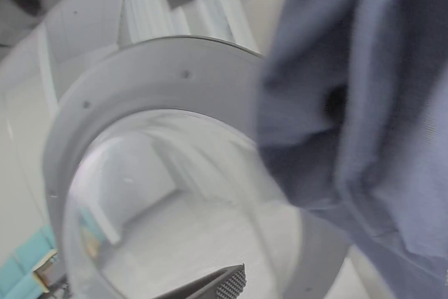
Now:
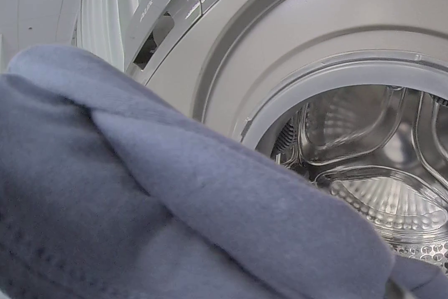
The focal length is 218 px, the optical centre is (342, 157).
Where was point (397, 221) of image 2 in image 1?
out of view
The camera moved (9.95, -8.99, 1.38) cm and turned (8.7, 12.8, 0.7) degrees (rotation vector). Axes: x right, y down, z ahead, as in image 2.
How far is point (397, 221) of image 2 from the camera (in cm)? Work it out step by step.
In image 1: out of view, so can't triangulate
Depth: about 48.5 cm
